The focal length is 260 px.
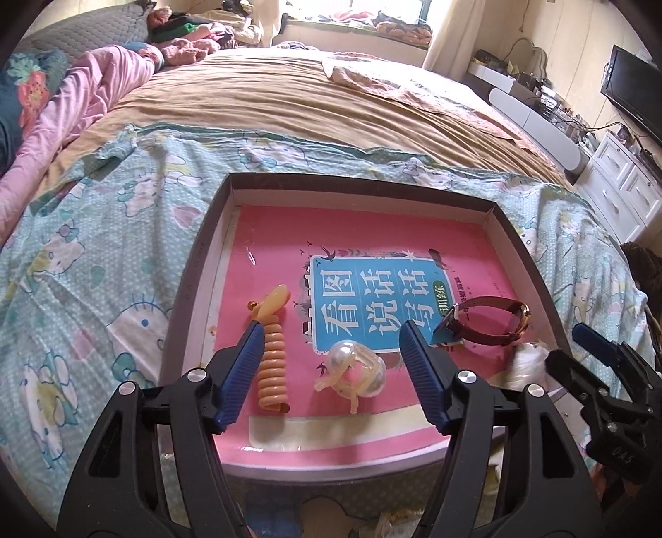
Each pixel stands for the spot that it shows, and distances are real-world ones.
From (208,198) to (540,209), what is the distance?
50.9 cm

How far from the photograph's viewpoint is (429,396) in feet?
0.24

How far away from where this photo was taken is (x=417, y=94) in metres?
0.65

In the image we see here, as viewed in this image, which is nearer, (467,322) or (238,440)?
(238,440)

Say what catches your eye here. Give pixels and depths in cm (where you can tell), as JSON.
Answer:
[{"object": "dark shallow box", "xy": [193, 264], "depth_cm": 15.3}, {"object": "brown-strap watch", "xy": [488, 324], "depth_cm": 19.0}, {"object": "white dresser", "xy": [621, 195]}, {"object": "pearl hair clip", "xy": [355, 370], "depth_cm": 12.7}, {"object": "pink book", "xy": [372, 244], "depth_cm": 22.8}, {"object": "orange spiral hair tie", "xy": [271, 359]}]

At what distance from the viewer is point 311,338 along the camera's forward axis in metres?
0.17

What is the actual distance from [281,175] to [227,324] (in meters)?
0.14

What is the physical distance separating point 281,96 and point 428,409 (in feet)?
1.93

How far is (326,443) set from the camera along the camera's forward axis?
0.407 ft

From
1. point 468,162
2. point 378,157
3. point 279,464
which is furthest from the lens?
point 468,162

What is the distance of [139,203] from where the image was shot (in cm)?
22.4

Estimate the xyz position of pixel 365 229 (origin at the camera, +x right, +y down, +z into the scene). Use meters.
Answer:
(0.033, -0.033, 0.238)

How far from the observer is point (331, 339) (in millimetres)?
166

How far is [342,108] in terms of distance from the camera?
0.44 meters

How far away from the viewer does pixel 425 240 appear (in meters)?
0.24

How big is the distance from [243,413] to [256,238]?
0.14 meters

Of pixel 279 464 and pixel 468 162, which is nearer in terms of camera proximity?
pixel 279 464

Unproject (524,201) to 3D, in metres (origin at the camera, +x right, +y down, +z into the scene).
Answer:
(0.337, -0.109, 0.340)
